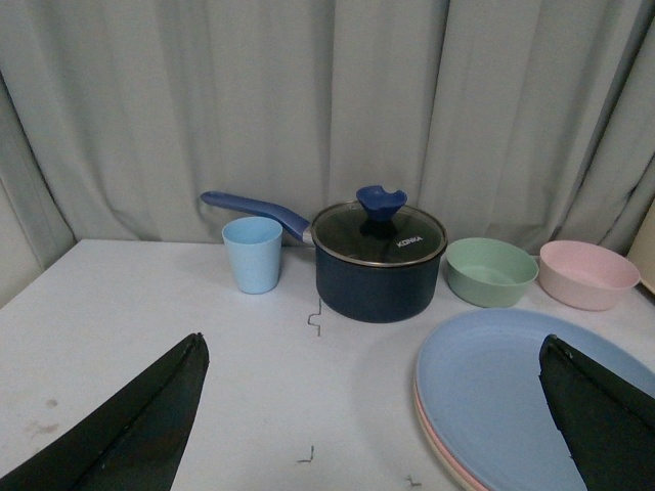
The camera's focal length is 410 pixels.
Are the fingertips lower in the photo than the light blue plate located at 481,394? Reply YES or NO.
NO.
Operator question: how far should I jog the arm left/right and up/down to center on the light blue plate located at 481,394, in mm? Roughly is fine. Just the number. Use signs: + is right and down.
143, 251
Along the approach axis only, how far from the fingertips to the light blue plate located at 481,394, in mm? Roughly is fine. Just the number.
198
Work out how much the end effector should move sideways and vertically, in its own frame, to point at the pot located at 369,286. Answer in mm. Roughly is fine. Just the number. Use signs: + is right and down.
40, 200
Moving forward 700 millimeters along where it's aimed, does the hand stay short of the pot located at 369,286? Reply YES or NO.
NO.
